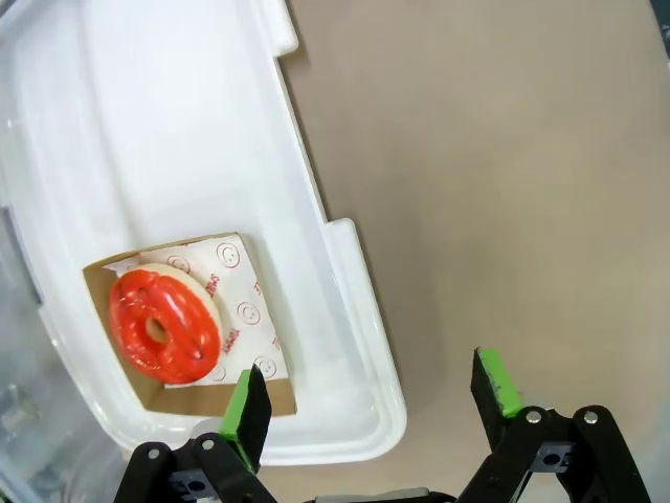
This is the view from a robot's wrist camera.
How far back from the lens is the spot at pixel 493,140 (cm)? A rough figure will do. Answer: approximately 18 centimetres
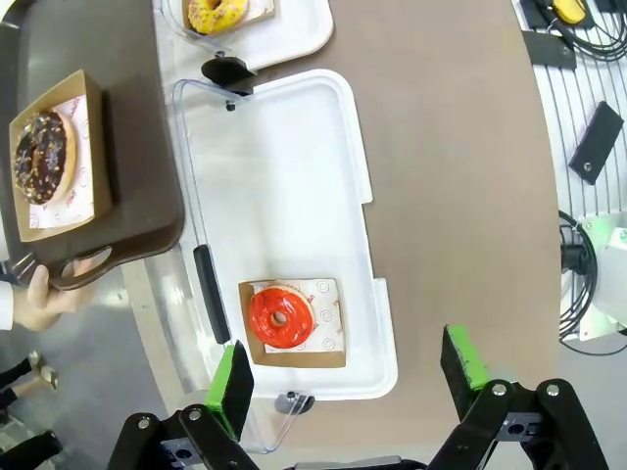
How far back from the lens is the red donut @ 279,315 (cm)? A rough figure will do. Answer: approximately 47 centimetres
